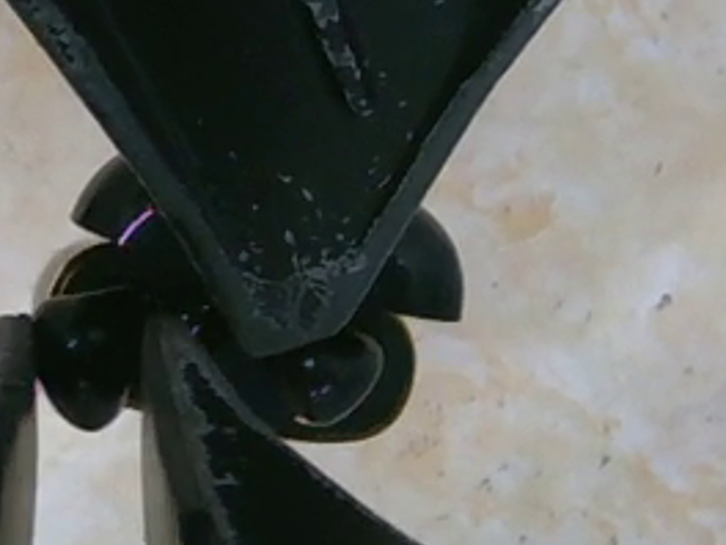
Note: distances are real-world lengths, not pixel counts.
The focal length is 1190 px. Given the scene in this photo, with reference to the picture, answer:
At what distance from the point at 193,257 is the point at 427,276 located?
0.038 metres

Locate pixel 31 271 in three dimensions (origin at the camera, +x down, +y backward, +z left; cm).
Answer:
(0.0, -35.0, 10.0)

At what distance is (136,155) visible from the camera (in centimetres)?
12.0

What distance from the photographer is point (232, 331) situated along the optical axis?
148 mm

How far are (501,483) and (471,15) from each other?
1.023 ft

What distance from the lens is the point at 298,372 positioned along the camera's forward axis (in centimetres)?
16.0

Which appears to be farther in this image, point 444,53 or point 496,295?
point 496,295

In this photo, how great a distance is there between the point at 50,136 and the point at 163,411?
250 mm

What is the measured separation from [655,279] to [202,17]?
1.064ft

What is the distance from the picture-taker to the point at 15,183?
13.52 inches

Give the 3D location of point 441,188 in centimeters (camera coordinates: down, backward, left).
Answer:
(-2.7, -38.5, -2.3)

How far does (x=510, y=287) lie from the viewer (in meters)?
0.400

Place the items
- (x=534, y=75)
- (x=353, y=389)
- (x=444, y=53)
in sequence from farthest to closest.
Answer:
(x=534, y=75) → (x=353, y=389) → (x=444, y=53)

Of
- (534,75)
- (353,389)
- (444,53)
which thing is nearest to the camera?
(444,53)

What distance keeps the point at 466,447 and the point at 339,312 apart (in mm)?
270

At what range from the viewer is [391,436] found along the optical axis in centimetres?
39.8

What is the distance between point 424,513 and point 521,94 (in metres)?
0.139

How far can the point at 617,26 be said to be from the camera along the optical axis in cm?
39.2

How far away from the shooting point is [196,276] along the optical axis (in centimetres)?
15.0

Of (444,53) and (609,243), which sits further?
(609,243)

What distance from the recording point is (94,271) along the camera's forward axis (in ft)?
0.496

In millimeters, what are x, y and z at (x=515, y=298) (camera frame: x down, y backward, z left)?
(8, -401, -47)
